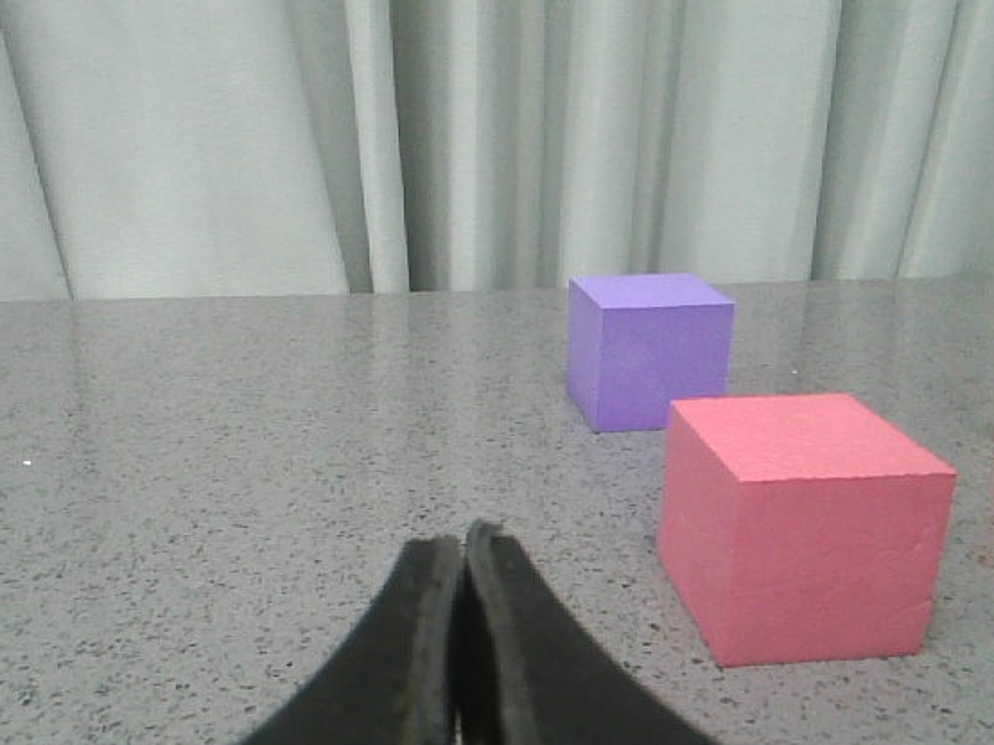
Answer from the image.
<question>Flicking between left and right images of a stereo camera here, which would appear to jump more: the pink-red block at (806, 512) or the purple cube at (650, 336)?</question>
<answer>the pink-red block</answer>
<question>Ranked by vertical place in the image, with rank 1 nearest the top edge, which of the purple cube at (650, 336) or the pink-red block at (806, 512) has the higher-numbered rank?</question>
<answer>the pink-red block</answer>
